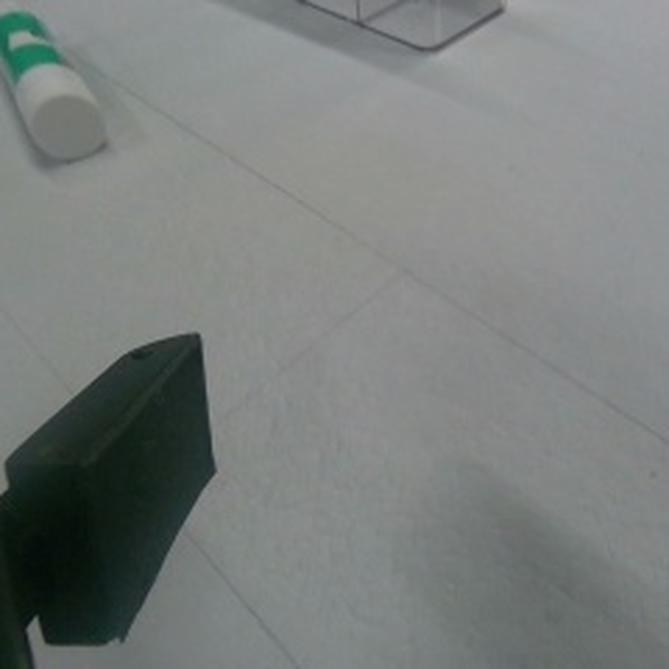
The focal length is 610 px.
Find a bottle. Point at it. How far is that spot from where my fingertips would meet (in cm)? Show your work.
Where the fingertips would meet: pixel (437, 369), depth ≈ 11.2 cm
Bottle: pixel (51, 93), depth ≈ 20.9 cm
Ahead = object depth − fingertip depth = 20.9 − 11.2 = 9.7 cm
Right of the fingertips ≈ -12.6 cm
Down from the fingertips ≈ -9.0 cm
Straight-line distance = √(ahead² + right² + down²) = √(9.7² + (-12.6)² + (-9.0)²) = 18.3 cm
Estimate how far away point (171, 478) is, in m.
0.082
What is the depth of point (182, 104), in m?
0.247
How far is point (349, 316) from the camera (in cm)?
17.6
